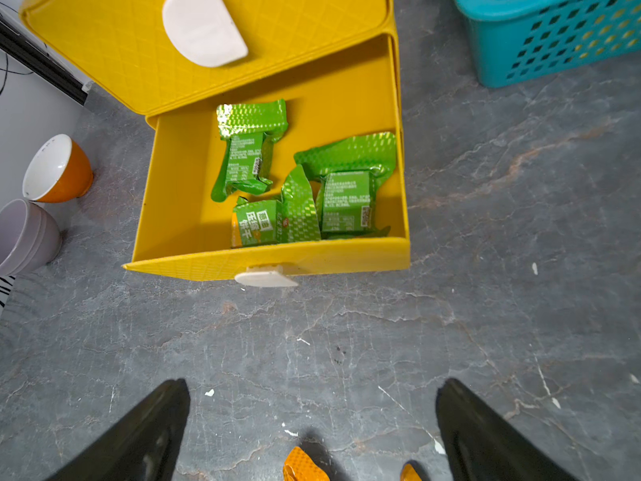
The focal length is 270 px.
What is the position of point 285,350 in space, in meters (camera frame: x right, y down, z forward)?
(-0.035, 0.102, 0.267)

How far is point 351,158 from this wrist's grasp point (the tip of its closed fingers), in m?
0.143

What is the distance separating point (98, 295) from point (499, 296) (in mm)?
497

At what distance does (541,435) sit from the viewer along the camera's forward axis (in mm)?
192

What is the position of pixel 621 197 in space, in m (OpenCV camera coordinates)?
(0.235, -0.031, 0.217)

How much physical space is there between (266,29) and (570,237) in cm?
26.2

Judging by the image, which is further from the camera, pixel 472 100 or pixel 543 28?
pixel 472 100

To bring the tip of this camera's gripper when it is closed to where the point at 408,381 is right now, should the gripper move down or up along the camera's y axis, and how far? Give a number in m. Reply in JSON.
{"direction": "down", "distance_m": 0.059}

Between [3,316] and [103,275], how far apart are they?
24.6 centimetres

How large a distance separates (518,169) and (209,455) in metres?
0.386

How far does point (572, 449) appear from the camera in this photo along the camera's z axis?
185mm

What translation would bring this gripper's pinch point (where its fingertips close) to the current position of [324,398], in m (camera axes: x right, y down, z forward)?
(0.006, 0.082, 0.147)

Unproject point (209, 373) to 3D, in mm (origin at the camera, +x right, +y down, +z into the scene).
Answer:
(-121, 135, 287)

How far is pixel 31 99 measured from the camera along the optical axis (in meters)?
0.548

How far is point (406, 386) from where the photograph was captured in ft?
0.739

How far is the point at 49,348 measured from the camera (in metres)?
0.384

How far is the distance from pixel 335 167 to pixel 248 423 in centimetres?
23.7

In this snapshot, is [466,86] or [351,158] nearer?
[351,158]

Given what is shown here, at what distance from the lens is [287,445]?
24.1cm

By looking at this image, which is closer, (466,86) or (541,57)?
(541,57)

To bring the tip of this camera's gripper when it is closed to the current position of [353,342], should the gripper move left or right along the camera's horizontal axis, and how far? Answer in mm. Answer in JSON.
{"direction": "right", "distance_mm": 33}

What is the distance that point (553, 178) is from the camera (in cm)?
23.6

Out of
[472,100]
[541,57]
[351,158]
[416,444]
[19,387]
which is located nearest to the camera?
[351,158]

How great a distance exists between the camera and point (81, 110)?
631 mm

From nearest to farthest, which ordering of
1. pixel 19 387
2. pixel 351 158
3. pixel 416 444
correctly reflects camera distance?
pixel 351 158 → pixel 416 444 → pixel 19 387

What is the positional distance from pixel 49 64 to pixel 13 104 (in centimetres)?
11.4

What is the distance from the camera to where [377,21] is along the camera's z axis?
14.5 cm
